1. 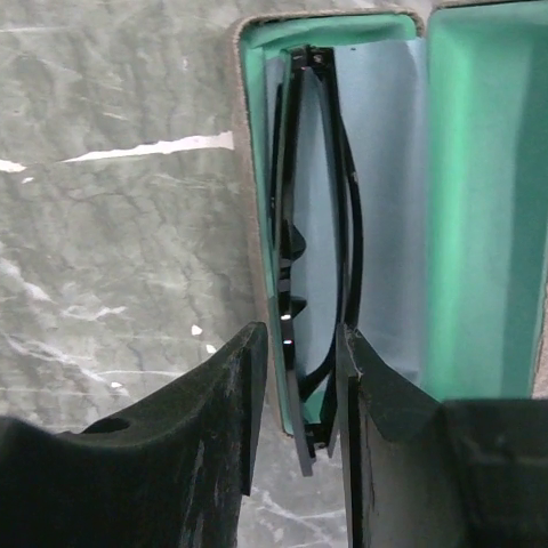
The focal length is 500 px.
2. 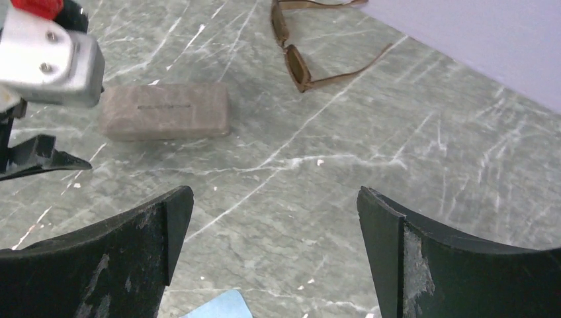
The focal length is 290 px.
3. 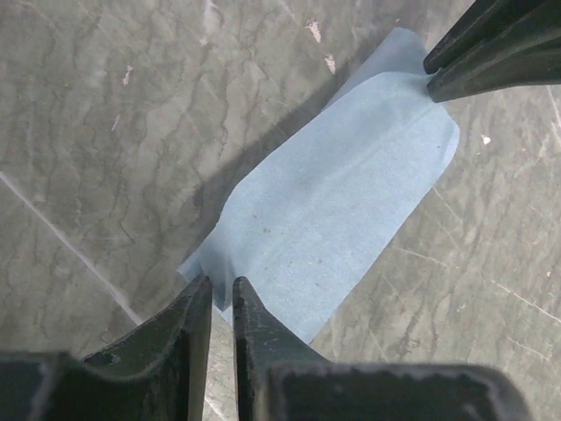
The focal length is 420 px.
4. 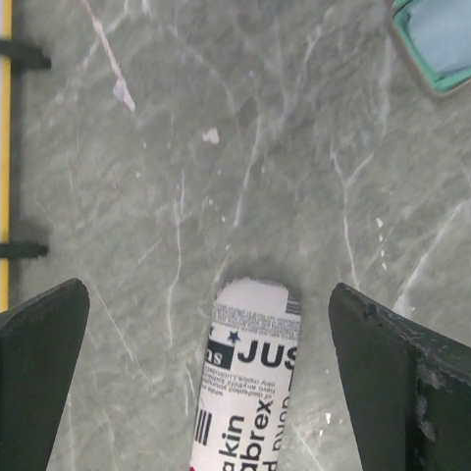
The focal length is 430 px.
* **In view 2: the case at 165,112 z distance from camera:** 14.3 inches.
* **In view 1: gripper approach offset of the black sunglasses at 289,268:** 0.9 inches.
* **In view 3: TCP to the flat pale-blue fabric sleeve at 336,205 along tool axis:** 1.6 inches.
